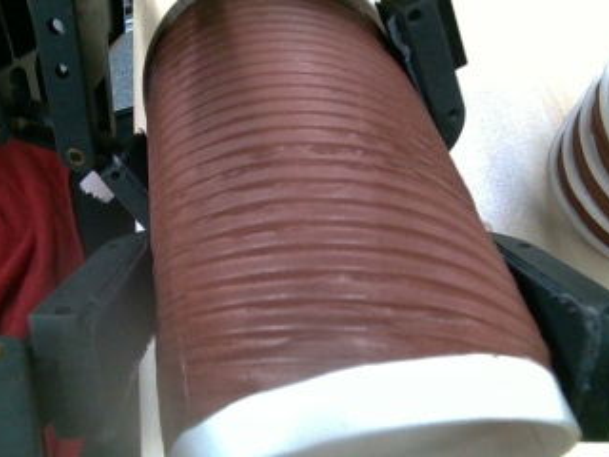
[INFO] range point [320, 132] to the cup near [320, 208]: 1.3 cm
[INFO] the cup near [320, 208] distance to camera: 5.7 cm
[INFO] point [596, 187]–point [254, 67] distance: 12.4 cm
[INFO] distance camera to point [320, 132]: 6.3 cm
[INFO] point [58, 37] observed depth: 8.8 cm
